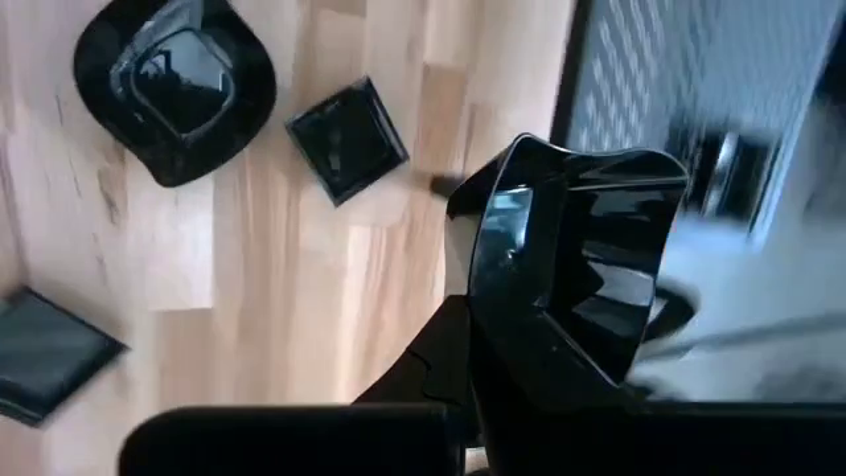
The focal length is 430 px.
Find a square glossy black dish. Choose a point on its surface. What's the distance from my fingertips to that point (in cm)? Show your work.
Where the fingertips would meet: at (472, 310), depth ≈ 10.9 cm
Square glossy black dish: at (345, 136), depth ≈ 28.6 cm
Forward = object depth - fingertip depth = 28.6 - 10.9 = 17.7 cm
Right of the fingertips ≈ -6.8 cm
Down from the fingertips ≈ -8.6 cm
Distance = √(forward² + right² + down²) = √(17.7² + (-6.8)² + (-8.6)²) = 20.8 cm
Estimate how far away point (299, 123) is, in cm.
27.1
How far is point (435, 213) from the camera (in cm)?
33.7
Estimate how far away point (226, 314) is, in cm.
28.4
